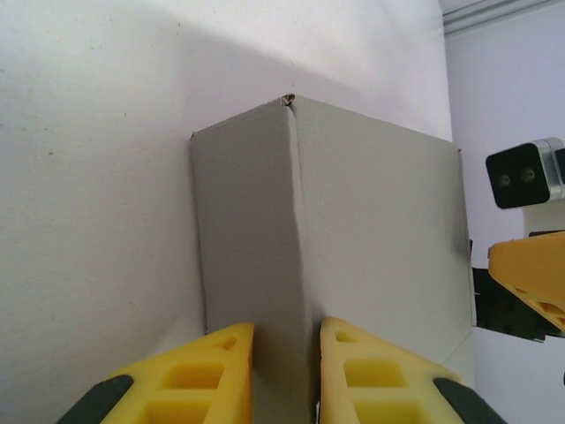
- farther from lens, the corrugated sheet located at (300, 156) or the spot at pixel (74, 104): can't see any corrugated sheet
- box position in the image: (371, 230)
